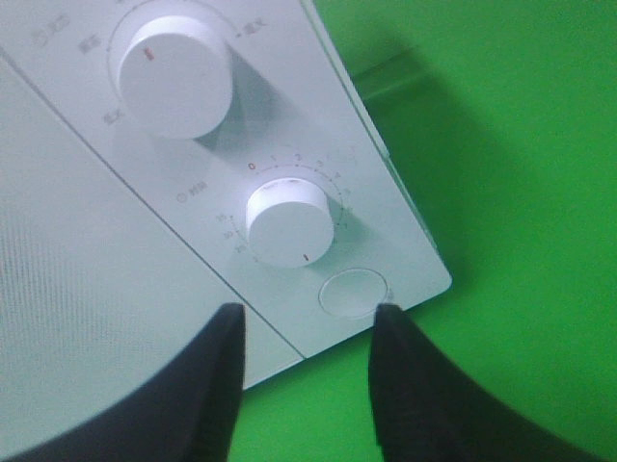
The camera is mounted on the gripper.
The camera depth at the point at [386, 47] is 531 millimetres.
The segment joining the point at [261, 443] and the point at [174, 431] has a length of 219 millimetres.
From where the picture was taken, the point at [576, 146] is about 296 millimetres away.
The distance from the camera to the point at [261, 443] is 264 millimetres.
The distance from the camera to the point at [323, 260] is 229 millimetres.
Measured in 3D, the distance from the point at [386, 47] to the point at [323, 260] is 373 millimetres.
The point at [65, 365] lies at a distance from the point at [57, 345] of about 15 millimetres.
From the lens, the point at [57, 345] is about 239 millimetres away.
